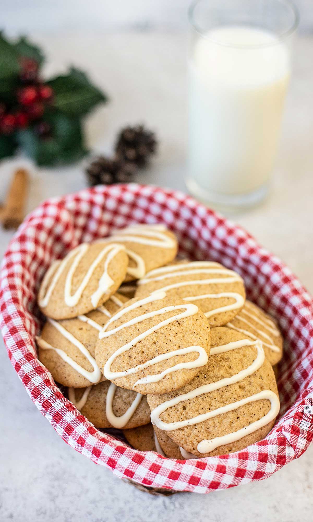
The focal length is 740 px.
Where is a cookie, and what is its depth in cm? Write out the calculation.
Location: (221, 399)
Edges: (176, 444), (264, 356)
Span in pixels = √((264 - 176)² + (444 - 356)²) = 124 px
Physical span ≈ 6.1 cm
Distance = focal length · physical span / span in pixels = 740 · 6.1 / 124 = 36.4 cm
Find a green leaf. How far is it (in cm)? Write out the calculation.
Location: (55, 143)
Edges: (22, 147), (82, 136)
Span in pixels = √((82 - 22)² + (147 - 136)²) = 61 px
Physical span ≈ 4.7 cm
Distance = focal length · physical span / span in pixels = 740 · 4.7 / 61 = 57.0 cm
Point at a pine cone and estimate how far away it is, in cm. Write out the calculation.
Location: (109, 171)
Edges: (86, 172), (135, 169)
Span in pixels = √((135 - 86)² + (172 - 169)²) = 49 px
Physical span ≈ 3.6 cm
Distance = focal length · physical span / span in pixels = 740 · 3.6 / 49 = 54.4 cm
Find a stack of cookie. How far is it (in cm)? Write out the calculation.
Location: (159, 346)
Edges: (53, 264), (270, 427)
Span in pixels = √((270 - 53)² + (427 - 264)²) = 271 px
Physical span ≈ 14.0 cm
Distance = focal length · physical span / span in pixels = 740 · 14.0 / 271 = 38.2 cm
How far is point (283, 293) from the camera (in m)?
0.418
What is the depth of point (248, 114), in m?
0.474
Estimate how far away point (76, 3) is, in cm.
66.9
